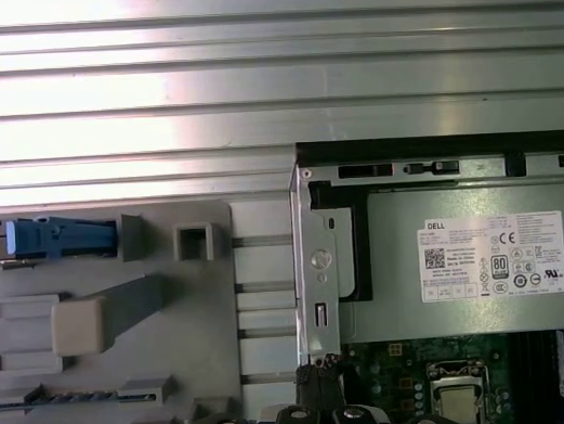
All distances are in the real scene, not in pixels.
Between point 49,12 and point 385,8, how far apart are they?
30.1 cm

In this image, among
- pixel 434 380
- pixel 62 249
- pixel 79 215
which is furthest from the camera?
pixel 79 215

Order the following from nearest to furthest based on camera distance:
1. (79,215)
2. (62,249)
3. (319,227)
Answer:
(319,227) → (62,249) → (79,215)

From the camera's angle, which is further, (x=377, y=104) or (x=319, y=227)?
(x=377, y=104)

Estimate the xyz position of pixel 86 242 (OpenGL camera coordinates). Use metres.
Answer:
(-0.132, -0.021, -0.291)

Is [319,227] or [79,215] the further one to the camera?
[79,215]

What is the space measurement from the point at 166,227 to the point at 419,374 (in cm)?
24.8

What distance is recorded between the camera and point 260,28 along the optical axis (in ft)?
1.259

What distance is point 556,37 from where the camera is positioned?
1.257ft

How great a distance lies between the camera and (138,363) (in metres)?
0.366

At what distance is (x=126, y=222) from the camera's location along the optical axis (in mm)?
342

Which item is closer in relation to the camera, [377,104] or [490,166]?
[490,166]

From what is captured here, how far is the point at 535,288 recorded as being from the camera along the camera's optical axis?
0.217m

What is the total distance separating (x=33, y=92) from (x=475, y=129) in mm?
396

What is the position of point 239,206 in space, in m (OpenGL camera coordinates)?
(-0.037, 0.005, -0.378)

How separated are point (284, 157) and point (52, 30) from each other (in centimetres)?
23.5

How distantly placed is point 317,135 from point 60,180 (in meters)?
0.231

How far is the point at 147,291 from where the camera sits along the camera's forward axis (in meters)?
0.335

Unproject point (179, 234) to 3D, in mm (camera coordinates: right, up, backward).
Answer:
(-79, -18, -333)

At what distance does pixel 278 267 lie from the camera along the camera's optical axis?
375 millimetres

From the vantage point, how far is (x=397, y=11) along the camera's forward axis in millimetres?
384

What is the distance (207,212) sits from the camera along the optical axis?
374 millimetres

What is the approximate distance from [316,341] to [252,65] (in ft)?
0.872
